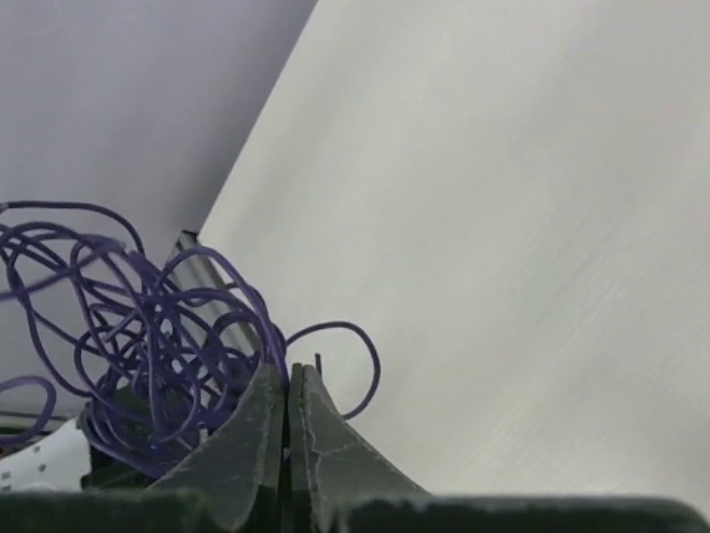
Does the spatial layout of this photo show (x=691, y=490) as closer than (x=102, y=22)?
Yes

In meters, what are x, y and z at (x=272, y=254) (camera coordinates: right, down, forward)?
(-0.077, -0.010, 0.580)

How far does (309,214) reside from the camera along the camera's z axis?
1.806ft

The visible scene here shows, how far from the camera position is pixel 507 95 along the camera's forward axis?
42.6 cm

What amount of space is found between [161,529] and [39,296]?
28.61 inches

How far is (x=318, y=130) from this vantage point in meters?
0.571

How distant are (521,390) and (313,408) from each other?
10.99 inches

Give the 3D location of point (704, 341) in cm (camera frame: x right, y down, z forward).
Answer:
(15.9, 3.5, 30.6)

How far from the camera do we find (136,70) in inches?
23.96

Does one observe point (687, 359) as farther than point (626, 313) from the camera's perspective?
No

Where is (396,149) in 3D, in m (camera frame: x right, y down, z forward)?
(0.029, -0.087, 0.491)

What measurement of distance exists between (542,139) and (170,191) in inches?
16.99

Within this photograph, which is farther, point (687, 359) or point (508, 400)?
point (508, 400)

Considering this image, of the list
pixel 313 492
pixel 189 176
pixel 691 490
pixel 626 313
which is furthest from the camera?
pixel 189 176

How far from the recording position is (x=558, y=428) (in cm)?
34.6

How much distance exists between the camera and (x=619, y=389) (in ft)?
1.078

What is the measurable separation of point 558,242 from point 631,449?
4.64 inches

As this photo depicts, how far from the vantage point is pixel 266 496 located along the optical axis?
0.239ft

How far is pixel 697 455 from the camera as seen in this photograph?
296 millimetres

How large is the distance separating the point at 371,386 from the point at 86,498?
424 millimetres

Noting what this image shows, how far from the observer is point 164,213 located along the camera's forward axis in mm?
704

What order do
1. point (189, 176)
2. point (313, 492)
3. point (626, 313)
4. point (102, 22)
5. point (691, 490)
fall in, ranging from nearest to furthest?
point (313, 492)
point (691, 490)
point (626, 313)
point (102, 22)
point (189, 176)

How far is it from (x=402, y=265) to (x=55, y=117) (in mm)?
375
